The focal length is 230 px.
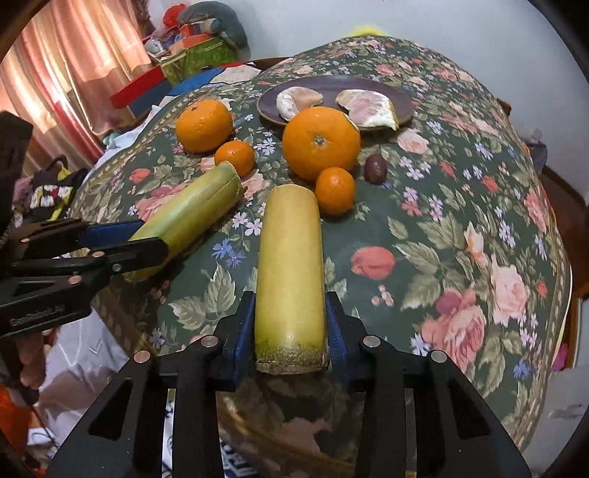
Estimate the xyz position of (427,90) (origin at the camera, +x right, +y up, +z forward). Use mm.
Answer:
(253, 278, 283)

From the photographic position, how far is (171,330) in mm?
125

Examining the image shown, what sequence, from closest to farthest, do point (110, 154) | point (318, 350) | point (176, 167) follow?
point (318, 350) → point (176, 167) → point (110, 154)

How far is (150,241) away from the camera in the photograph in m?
0.12

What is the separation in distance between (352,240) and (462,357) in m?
0.11

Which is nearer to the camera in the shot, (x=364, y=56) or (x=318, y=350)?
(x=318, y=350)

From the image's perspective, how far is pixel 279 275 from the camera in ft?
0.36

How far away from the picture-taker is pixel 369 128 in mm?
183

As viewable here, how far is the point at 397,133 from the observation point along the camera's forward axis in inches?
7.79

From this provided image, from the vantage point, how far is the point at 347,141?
151mm

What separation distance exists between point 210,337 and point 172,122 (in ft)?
1.04

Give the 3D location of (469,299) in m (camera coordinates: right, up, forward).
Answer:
(0.125, -0.038, 0.116)

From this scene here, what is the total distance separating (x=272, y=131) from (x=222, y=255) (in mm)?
158

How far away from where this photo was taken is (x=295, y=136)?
0.516 ft

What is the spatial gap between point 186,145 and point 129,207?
3.58 inches

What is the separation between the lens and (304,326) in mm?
94
